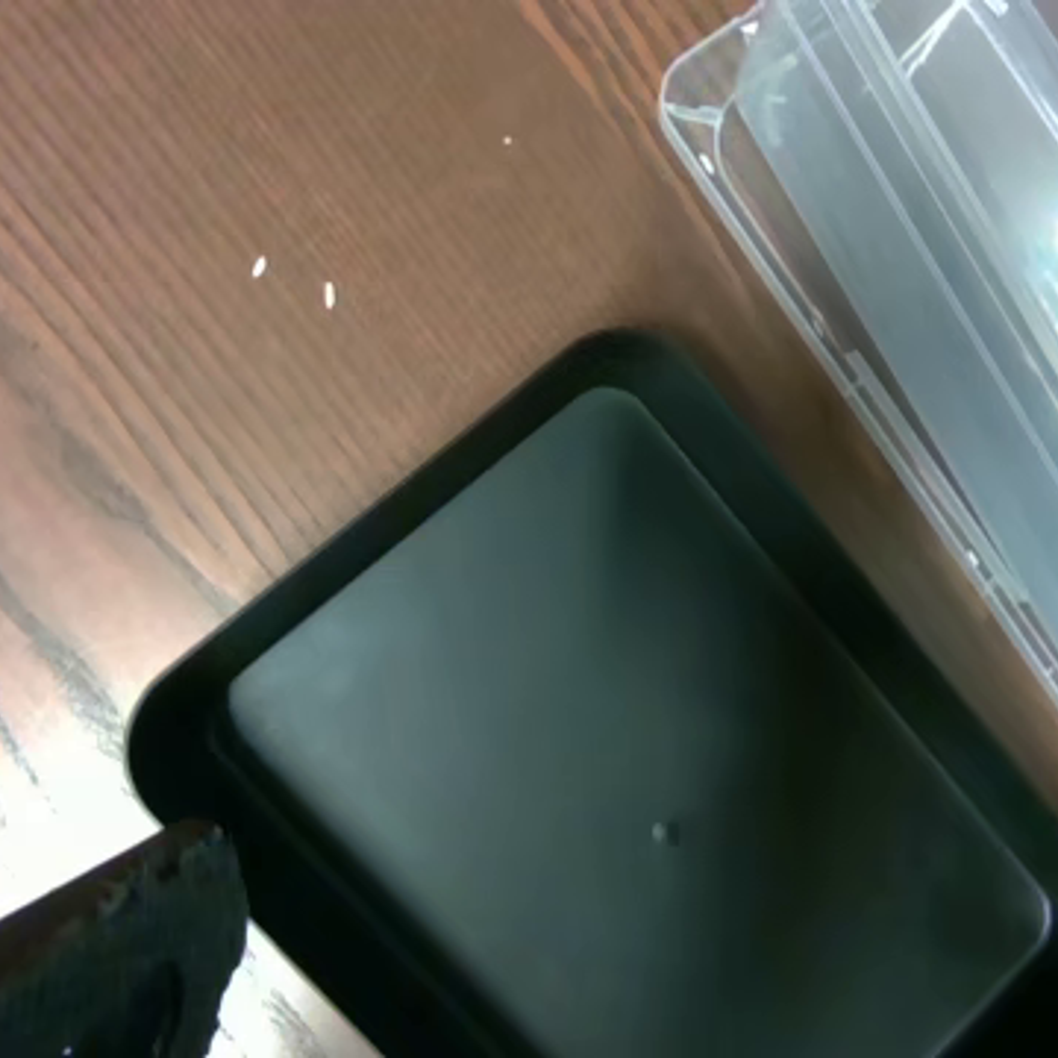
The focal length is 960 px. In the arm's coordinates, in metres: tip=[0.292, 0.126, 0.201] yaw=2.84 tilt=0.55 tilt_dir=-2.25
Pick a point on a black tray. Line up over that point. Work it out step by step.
Black tray: at (618, 797)
Going straight down, the gripper lands at: (513, 673)
Error right in the picture ≈ 0.034 m
Error up in the picture ≈ -0.040 m
Picture right, in the arm's axes = (cos(yaw), sin(yaw)) = (cos(2.84), sin(2.84)) = (-0.955, 0.297)
Picture up, in the arm's axes = (-sin(yaw), cos(yaw)) = (-0.297, -0.955)
Move = error right * picture right + error up * picture up = 0.034 * (-0.955, 0.297) + (-0.040) * (-0.297, -0.955) = (-0.021, 0.048) m
Goal = tip + move = (0.292, 0.126) + (-0.021, 0.048) = (0.271, 0.174) m
Distance to move = sqrt((-0.021)^2 + 0.048^2) = 0.052 m
Already lined up (within 0.02 m)? 0.052 >= 0.02, so no
